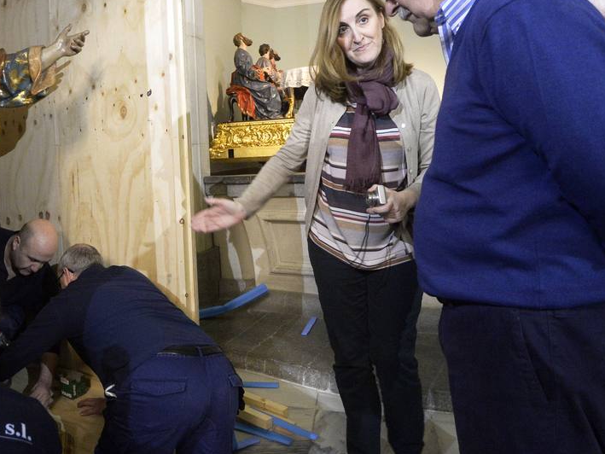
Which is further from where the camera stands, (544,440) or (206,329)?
(206,329)

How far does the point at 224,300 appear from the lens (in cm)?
493

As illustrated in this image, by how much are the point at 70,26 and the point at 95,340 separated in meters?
1.31

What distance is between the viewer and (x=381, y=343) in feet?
7.43

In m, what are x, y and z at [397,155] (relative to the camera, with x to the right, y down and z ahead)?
(0.33, -0.26, 2.22)

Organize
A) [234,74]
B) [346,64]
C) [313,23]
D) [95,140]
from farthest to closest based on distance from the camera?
[313,23]
[234,74]
[95,140]
[346,64]

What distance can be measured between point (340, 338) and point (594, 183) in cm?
138

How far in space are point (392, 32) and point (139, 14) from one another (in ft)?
3.48

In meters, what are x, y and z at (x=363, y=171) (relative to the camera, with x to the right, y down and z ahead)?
(0.20, -0.20, 2.15)

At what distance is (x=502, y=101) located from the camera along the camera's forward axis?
1090 mm

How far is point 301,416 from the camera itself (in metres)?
3.24

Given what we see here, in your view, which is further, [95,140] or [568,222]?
[95,140]

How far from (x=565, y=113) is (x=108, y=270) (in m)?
1.74

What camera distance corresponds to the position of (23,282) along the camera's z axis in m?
2.62

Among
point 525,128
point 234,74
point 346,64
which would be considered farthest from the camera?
point 234,74

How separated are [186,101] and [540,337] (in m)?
1.70

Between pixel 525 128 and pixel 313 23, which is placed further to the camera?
pixel 313 23

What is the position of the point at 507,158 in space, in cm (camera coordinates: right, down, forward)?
(36, -13, 116)

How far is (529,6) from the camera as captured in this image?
3.41 ft

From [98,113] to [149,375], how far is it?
1.25m

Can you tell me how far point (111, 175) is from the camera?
257 cm

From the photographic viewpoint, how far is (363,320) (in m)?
2.29

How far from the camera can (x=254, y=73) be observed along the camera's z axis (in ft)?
21.8
